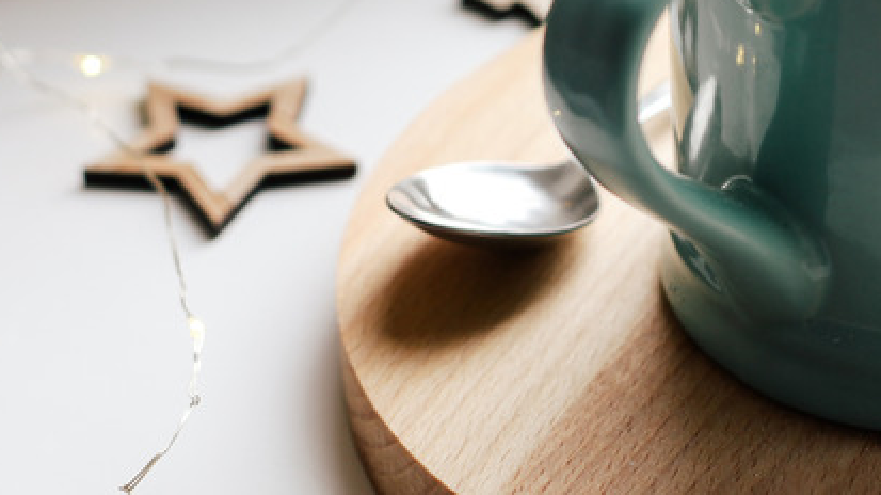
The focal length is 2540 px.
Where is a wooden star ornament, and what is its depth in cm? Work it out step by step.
Position in the image: (220, 114)
Endpoints: (86, 167), (350, 158)
Size in pixels = √((350 − 86)² + (167 − 158)²) = 264 px
Real size ≈ 4.8 cm
Distance from the camera = focal length × real size / size in pixels = 2540 × 4.8 / 264 = 46.2 cm
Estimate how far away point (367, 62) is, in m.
0.489
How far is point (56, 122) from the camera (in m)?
0.472
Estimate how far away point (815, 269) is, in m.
0.370
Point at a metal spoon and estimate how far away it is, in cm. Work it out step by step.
Position in the image: (506, 197)
Endpoints: (393, 212), (666, 109)
Size in pixels = √((666 − 393)² + (212 − 109)²) = 292 px
Real size ≈ 4.8 cm
Distance from the camera = focal length × real size / size in pixels = 2540 × 4.8 / 292 = 41.8 cm
